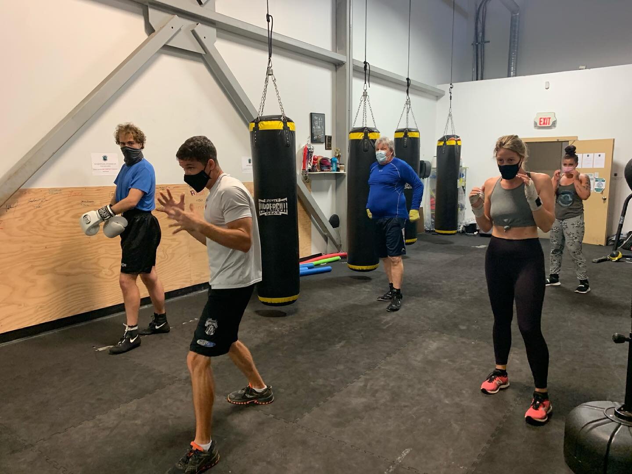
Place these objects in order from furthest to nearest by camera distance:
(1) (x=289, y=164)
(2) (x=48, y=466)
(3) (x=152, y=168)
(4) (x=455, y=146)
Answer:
(4) (x=455, y=146), (1) (x=289, y=164), (3) (x=152, y=168), (2) (x=48, y=466)

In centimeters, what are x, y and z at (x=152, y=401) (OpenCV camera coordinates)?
(-97, 98, 257)

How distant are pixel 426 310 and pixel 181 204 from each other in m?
2.89

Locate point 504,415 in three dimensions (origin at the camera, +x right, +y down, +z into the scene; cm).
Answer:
(103, 98, 237)

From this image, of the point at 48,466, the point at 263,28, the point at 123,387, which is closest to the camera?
the point at 48,466

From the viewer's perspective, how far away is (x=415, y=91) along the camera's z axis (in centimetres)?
865

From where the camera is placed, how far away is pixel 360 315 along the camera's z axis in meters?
4.03

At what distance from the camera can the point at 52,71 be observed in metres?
3.58

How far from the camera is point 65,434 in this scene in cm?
227

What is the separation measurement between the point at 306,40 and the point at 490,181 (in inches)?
169

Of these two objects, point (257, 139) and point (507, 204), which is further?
point (257, 139)

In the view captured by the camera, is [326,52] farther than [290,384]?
Yes

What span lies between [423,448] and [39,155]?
345 cm

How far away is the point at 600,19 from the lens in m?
8.55

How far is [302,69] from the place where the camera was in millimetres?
5902

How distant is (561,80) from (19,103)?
814 centimetres

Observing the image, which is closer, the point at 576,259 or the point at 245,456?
the point at 245,456

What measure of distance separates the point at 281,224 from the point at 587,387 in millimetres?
2560

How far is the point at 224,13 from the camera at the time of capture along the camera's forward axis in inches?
191

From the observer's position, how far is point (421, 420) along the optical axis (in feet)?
7.69

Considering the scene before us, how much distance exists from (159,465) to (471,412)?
5.39 feet

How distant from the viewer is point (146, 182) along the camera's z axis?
3225mm

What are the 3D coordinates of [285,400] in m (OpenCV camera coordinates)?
(-0.18, 0.97, 2.57)
